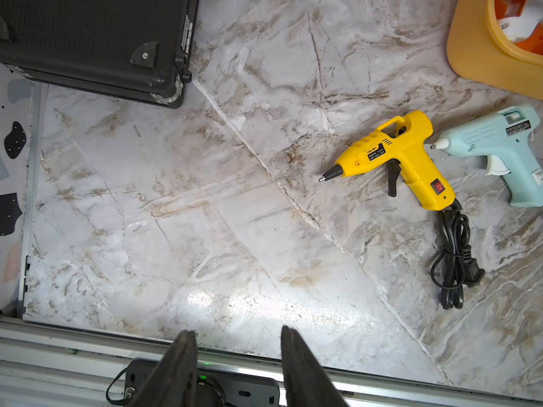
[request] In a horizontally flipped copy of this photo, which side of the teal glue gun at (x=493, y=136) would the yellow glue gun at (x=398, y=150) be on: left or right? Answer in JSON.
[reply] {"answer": "right"}
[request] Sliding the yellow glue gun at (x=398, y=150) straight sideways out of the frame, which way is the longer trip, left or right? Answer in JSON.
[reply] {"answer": "left"}
